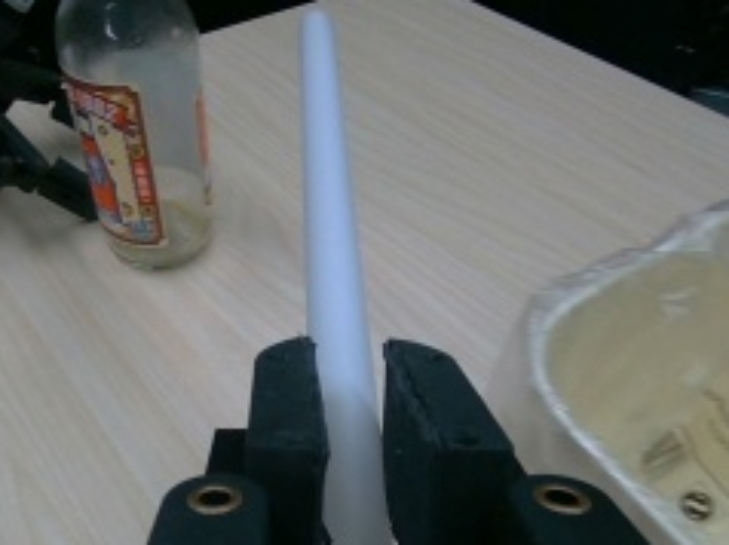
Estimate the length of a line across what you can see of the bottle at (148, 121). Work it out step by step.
Physical size ≈ 6.2 cm
Edge pixels: (73, 129), (204, 116)
Size in pixels = √((204 − 73)² + (129 − 116)²) = 132 px
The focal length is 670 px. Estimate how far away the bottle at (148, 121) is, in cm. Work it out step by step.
Depth = focal length × physical size / size in pixels = 670 × 6.2 / 132 = 31.5 cm
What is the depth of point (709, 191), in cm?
42.4
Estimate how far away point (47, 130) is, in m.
0.45
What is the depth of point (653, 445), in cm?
24.3
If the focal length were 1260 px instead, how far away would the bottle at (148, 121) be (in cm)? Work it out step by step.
Depth = focal length × physical size / size in pixels = 1260 × 6.2 / 132 = 59.2 cm
